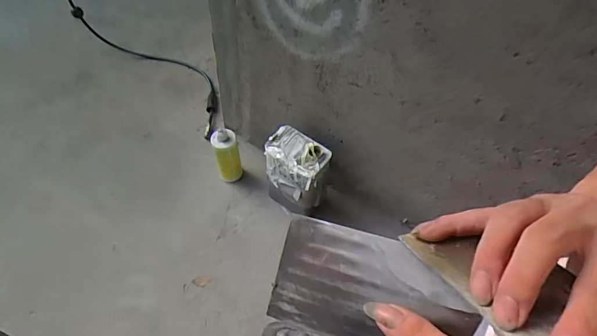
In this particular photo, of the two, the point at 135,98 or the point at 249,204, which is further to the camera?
the point at 135,98

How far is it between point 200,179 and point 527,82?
102.1 centimetres

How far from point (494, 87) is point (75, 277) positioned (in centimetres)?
120.0

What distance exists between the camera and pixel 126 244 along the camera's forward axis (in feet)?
4.25

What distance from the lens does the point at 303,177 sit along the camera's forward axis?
3.867 ft

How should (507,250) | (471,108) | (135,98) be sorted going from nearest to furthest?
1. (507,250)
2. (471,108)
3. (135,98)

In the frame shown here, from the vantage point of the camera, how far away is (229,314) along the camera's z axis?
1216mm

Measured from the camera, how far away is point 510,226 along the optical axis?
0.23 meters

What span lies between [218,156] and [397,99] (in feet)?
2.00

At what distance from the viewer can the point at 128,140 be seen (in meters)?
1.47

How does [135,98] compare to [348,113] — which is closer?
[348,113]

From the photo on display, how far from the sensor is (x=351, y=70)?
3.429 feet

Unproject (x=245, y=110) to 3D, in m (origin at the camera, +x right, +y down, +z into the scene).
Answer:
(-0.178, -0.194, 1.399)

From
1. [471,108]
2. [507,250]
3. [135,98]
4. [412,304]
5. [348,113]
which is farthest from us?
[135,98]

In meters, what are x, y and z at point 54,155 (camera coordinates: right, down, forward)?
(-0.882, -0.045, 1.508)

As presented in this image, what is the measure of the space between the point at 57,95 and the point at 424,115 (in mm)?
1286

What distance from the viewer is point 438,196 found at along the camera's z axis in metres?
1.19

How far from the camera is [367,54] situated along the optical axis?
987mm

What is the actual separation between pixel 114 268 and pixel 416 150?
3.101ft

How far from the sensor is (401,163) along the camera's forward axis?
1217 millimetres

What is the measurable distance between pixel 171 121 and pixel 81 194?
39.9cm

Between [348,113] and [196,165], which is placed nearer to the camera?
[348,113]

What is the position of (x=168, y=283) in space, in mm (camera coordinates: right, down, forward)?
(-393, 349, 1262)
